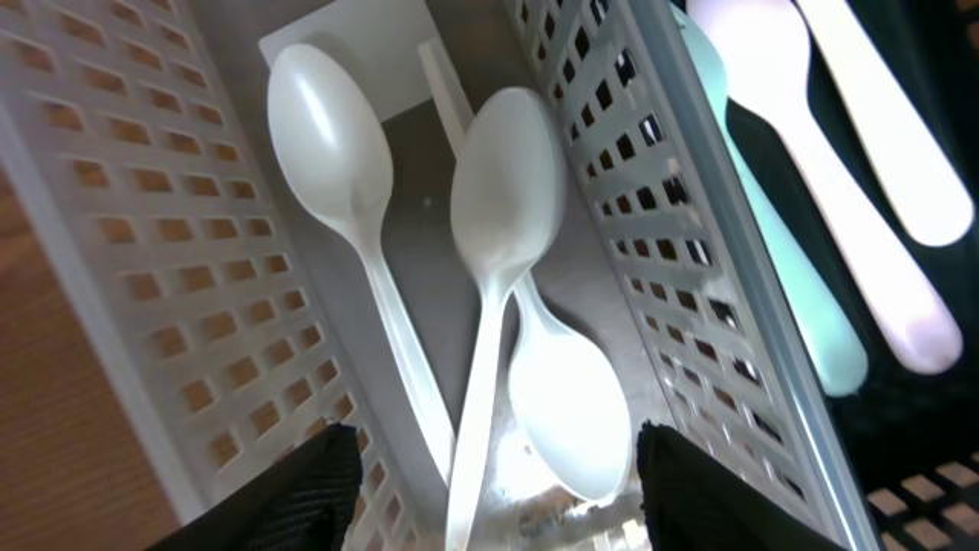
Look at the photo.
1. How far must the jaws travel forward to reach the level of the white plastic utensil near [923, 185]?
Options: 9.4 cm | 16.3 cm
9.4 cm
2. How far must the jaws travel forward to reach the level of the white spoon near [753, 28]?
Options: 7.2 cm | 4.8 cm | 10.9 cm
10.9 cm
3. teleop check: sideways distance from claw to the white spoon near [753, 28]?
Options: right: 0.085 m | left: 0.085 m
right: 0.085 m
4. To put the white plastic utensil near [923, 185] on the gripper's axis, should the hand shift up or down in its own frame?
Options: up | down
up
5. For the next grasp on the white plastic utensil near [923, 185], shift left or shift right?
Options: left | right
right
